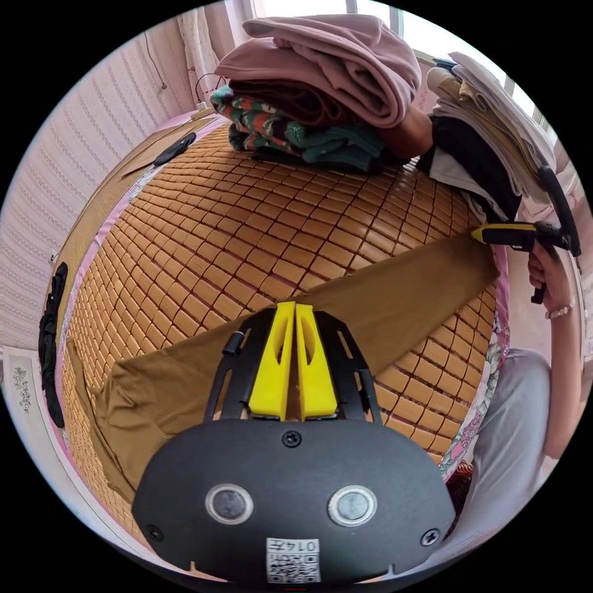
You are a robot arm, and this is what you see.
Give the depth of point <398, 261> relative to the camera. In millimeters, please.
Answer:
179 millimeters
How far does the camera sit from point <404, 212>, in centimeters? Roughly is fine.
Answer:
20 centimeters
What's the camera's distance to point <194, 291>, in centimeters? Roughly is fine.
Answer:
19 centimeters
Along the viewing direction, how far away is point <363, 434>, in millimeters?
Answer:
45 millimeters
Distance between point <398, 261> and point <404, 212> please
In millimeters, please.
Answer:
90 millimeters
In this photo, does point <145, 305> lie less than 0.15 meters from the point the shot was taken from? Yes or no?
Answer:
no
